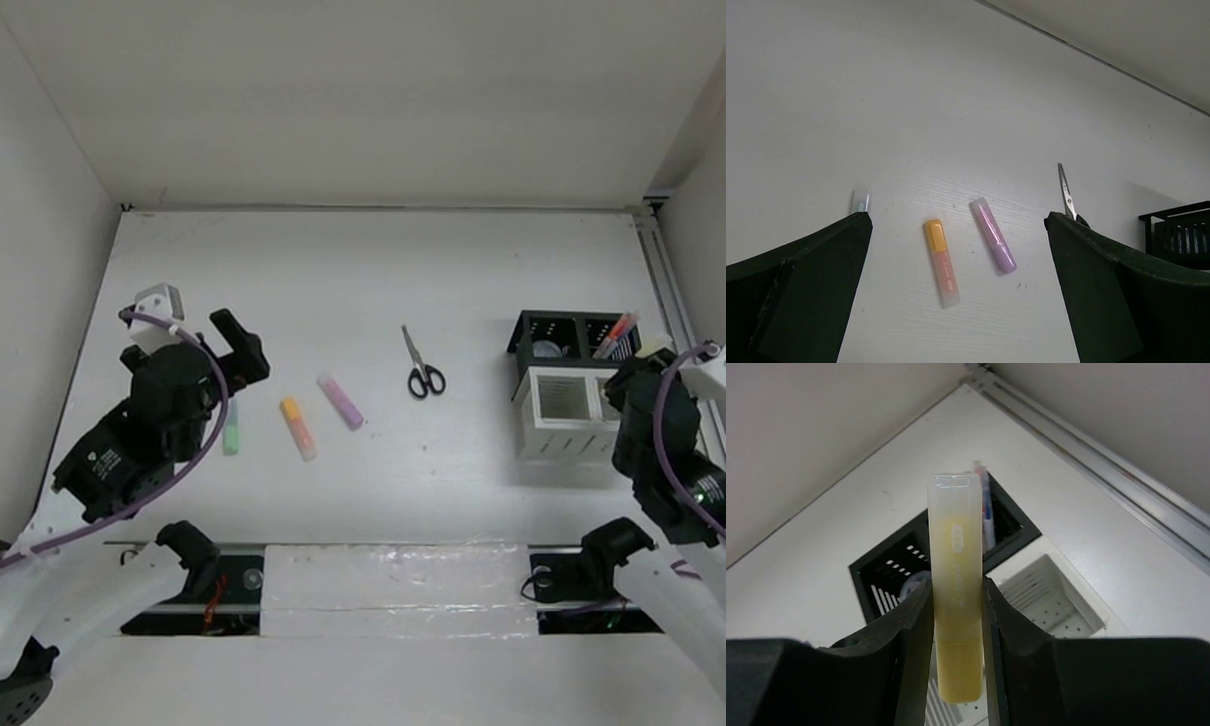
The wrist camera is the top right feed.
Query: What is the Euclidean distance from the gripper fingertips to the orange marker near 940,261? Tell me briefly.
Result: 0.266m in a straight line.
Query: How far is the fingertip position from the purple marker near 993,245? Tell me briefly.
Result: 0.297m, roughly.
